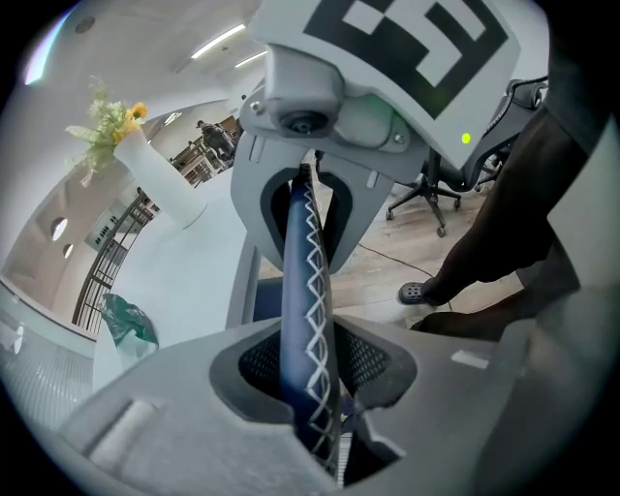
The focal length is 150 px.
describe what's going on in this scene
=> a grey gripper is holding a long dark blue item with a white zigzag pattern along it. behind it there's a white table with a vase of flowers and a crumpled green bag, and someone in dark clothes is off to the right. an office chair stands on the wood-look floor.
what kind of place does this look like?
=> a bright indoor office or workspace
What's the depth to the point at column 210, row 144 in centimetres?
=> ~259.4 cm.
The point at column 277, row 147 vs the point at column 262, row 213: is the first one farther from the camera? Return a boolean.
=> False
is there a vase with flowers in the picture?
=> yes, there is
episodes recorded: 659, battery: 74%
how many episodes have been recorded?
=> 659 episodes
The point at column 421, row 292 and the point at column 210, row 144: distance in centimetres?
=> ~434.5 cm.
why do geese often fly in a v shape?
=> flying in a v lets each goose save energy by using the lift from the bird ahead.
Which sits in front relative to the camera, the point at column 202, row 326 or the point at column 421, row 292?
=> The point at column 202, row 326.
